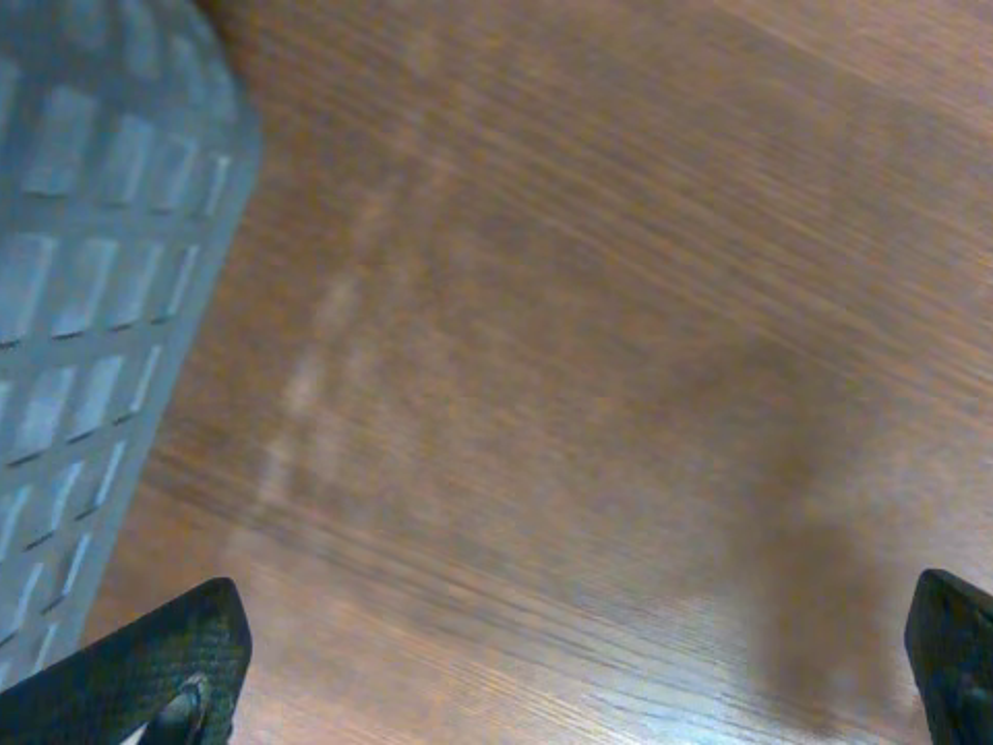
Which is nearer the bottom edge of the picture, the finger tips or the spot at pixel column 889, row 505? the finger tips
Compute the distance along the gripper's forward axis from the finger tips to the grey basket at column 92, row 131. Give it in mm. approx. 90 millimeters
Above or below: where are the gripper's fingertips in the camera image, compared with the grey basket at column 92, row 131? below
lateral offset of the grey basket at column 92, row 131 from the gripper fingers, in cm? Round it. left by 11 centimeters
